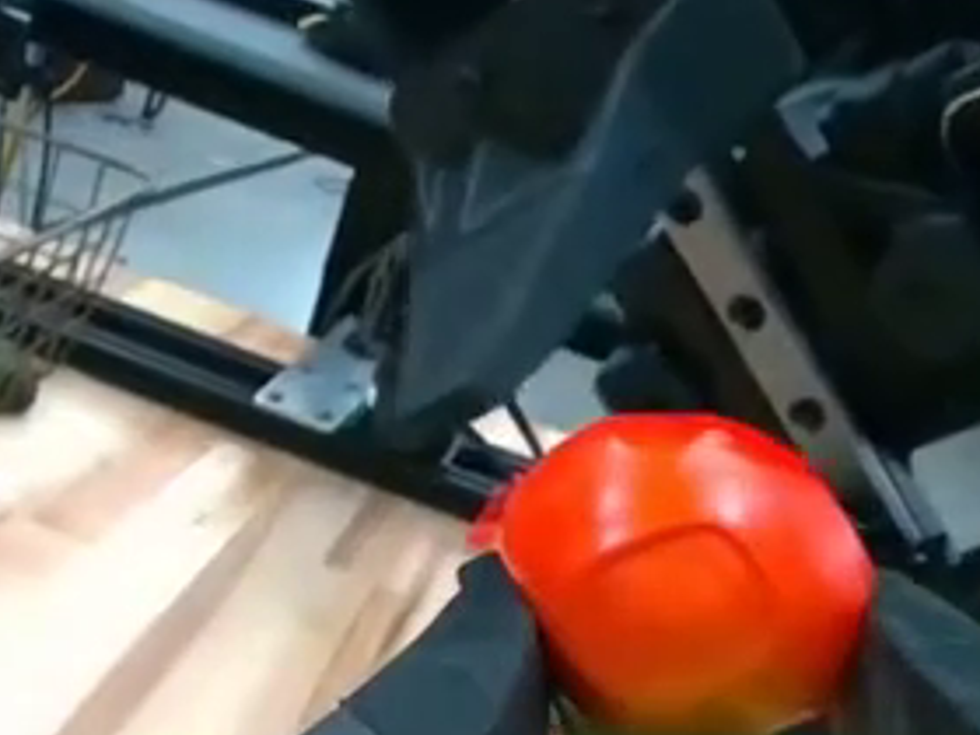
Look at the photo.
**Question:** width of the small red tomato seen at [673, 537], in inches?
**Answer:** The width of the small red tomato seen at [673, 537] is 1.1 inches.

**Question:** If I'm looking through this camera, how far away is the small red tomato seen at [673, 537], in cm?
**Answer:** From where the picture was taken, the small red tomato seen at [673, 537] is about 9.0 centimetres away.

